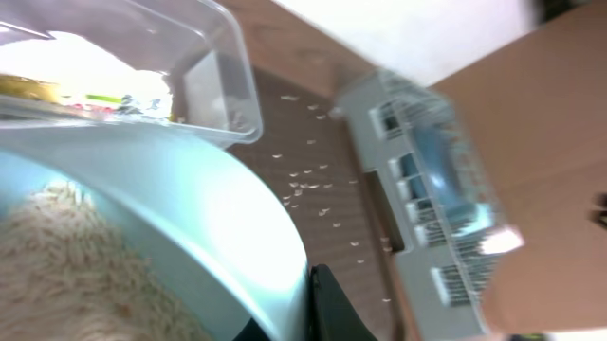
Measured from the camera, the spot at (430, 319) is 499 millimeters away.
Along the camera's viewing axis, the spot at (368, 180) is 555 millimeters out.
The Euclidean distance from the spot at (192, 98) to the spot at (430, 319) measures 487 millimeters.
